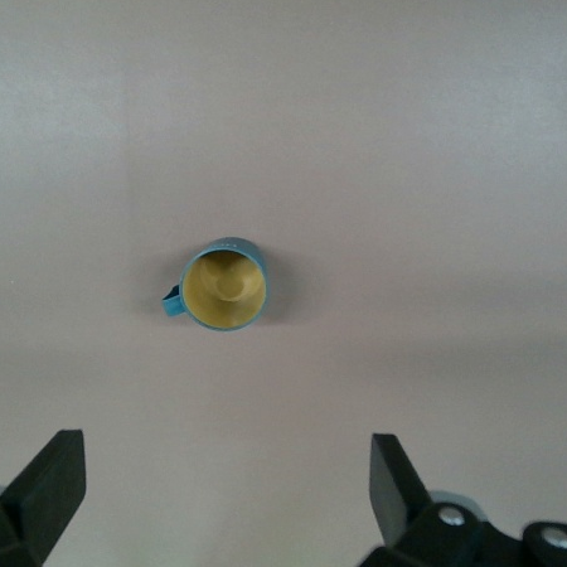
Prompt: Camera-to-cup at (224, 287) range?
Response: The range from the camera to the cup at (224, 287) is 0.556 m.

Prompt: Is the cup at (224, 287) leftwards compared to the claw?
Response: yes

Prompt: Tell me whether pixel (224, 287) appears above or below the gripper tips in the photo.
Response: In the photo, pixel (224, 287) is above the gripper tips.

